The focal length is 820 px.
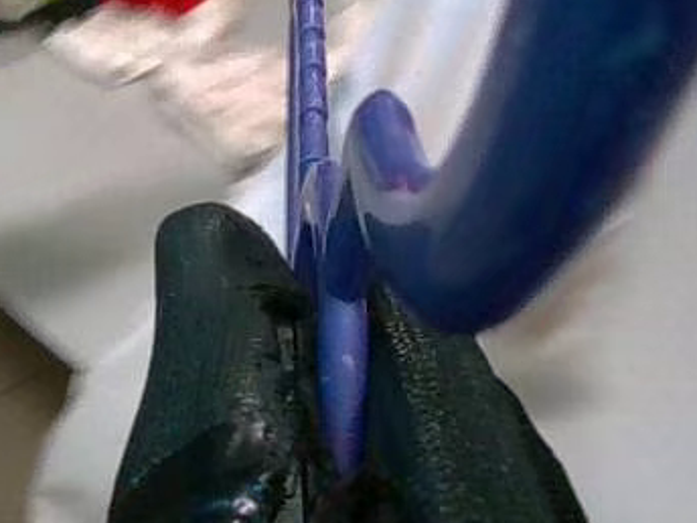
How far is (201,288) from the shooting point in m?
0.075

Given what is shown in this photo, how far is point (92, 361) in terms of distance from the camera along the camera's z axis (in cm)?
40.8

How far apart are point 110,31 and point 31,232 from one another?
34.1cm

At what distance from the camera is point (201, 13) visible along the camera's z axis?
2.576 ft

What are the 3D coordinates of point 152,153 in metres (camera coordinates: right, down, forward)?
(-0.147, -0.080, 0.595)

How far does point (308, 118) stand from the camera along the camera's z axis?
0.125 meters

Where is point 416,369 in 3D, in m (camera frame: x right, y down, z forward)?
(0.005, 0.009, 0.069)

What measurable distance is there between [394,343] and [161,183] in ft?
1.675

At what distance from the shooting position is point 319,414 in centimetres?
6.9

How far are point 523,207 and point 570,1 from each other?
0.045 feet

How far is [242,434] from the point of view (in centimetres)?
6.0

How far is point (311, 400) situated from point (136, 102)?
0.643m

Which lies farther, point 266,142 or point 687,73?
point 266,142

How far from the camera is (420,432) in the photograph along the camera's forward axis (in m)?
0.065

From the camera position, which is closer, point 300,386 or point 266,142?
point 300,386

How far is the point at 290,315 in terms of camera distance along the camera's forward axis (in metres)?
0.073

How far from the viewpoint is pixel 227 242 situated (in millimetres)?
81

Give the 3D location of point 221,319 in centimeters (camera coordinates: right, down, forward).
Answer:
(-1.1, 0.5, 7.0)

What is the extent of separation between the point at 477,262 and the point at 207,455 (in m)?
0.024
